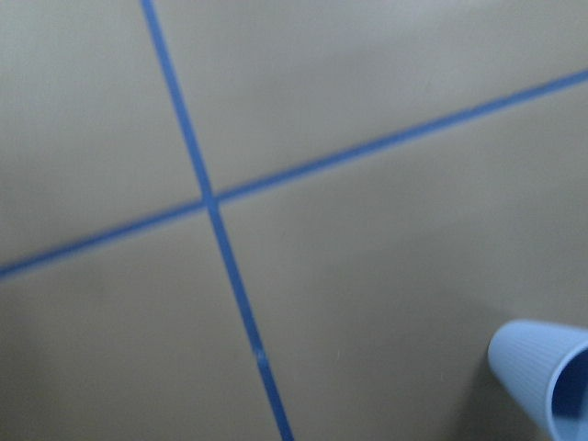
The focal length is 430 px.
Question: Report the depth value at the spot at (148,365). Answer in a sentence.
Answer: The z-distance from the camera to the spot at (148,365) is 349 millimeters.

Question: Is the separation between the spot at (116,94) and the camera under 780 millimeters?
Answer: Yes.

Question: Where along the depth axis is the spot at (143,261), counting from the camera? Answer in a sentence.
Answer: The range from the camera to the spot at (143,261) is 347 millimeters.

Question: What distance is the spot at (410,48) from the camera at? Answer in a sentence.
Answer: From the viewpoint of this photo, the spot at (410,48) is 347 millimeters away.

